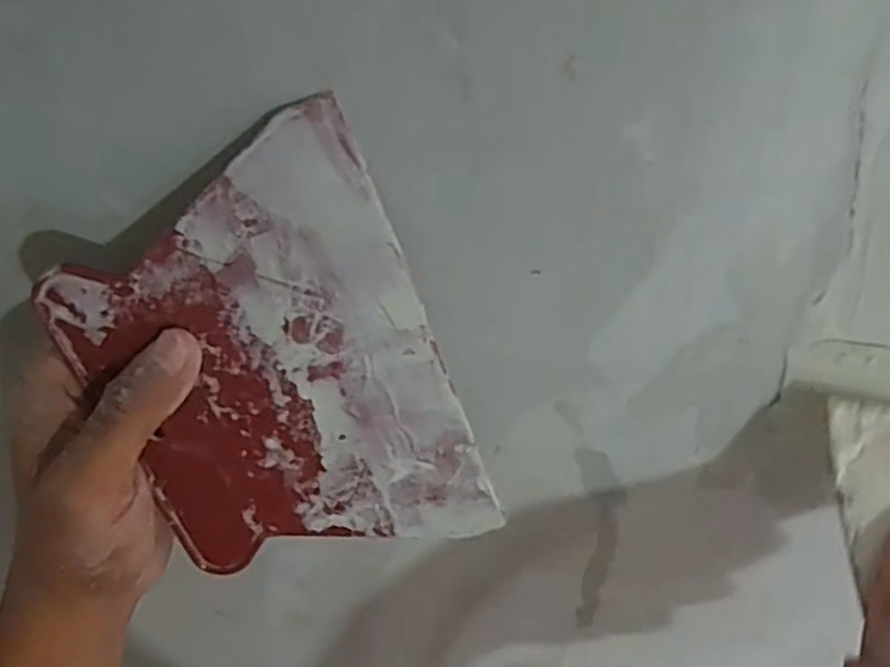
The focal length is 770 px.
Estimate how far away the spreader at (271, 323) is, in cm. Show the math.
Edges: (286, 104), (486, 533)
Actual span ≈ 17.0 cm
Span in pixels = √((486 - 286)² + (533 - 104)²) = 473 px
Depth = focal length × actual span / span in pixels = 770 × 17.0 / 473 = 27.7 cm
